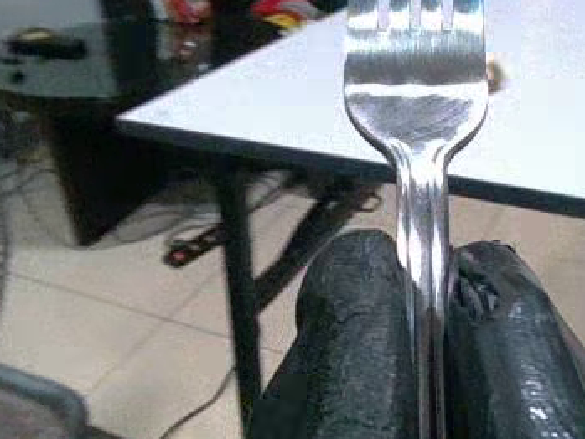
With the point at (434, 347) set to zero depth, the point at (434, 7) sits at 0.043m.
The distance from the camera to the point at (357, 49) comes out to 0.123m.
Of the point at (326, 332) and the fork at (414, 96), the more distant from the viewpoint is the fork at (414, 96).
